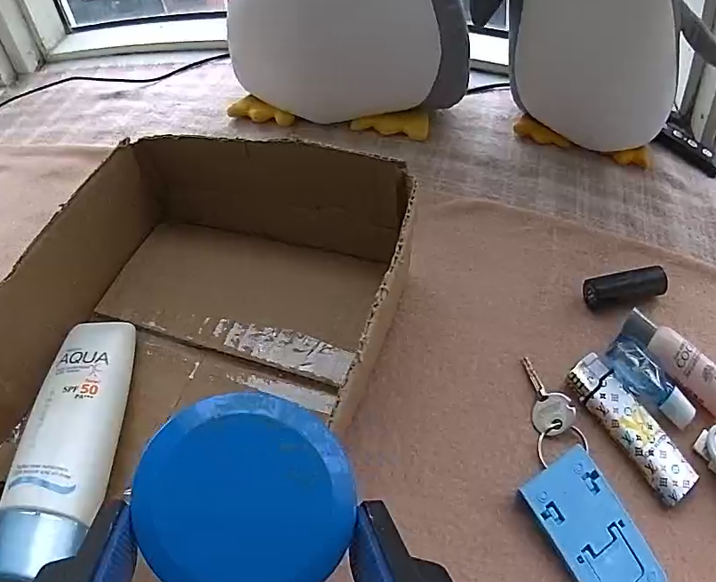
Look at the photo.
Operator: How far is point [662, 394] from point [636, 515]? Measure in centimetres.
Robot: Around 5.7 centimeters, point to point.
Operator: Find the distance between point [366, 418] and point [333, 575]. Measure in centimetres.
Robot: Around 7.1 centimeters, point to point.
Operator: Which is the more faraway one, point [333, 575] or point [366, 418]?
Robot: Point [366, 418], by depth.
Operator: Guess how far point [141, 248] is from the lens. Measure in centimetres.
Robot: I'd say 30.4 centimeters.
